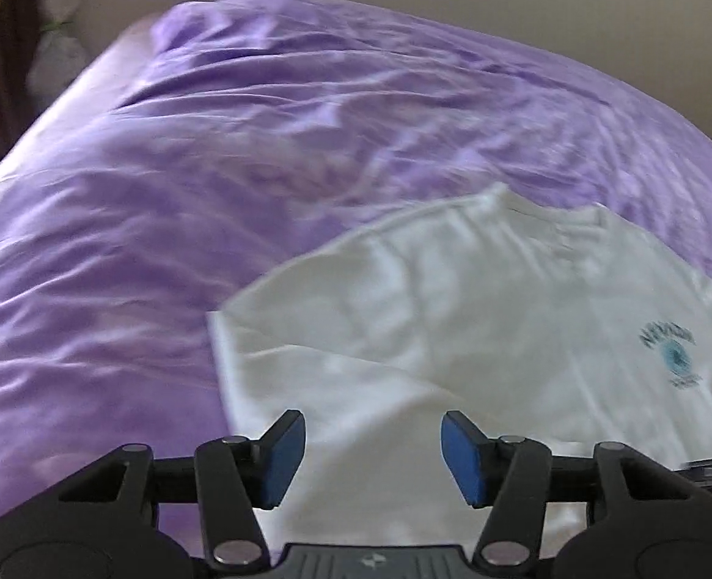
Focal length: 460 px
- Am I right that pixel <558, 32> is closer to the camera than pixel <670, 119>, or not?
(A) Yes
(B) No
- (B) No
- Estimate the camera's range to pixel <400, 170>.
(A) 31.4 centimeters
(B) 49.4 centimeters
- (B) 49.4 centimeters
- Can you tell me which is farther away, pixel <640, 205> or pixel <154, 468>?
(A) pixel <640, 205>
(B) pixel <154, 468>
- (A) pixel <640, 205>
- Report the depth value at pixel <670, 2>.
(A) 140.0 centimeters
(B) 88.3 centimeters
- (A) 140.0 centimeters
- Find the distance between pixel <384, 363> and the camera.
(A) 69.3 centimeters
(B) 16.1 centimeters
(C) 33.4 centimeters
(D) 7.8 centimeters
- (C) 33.4 centimeters
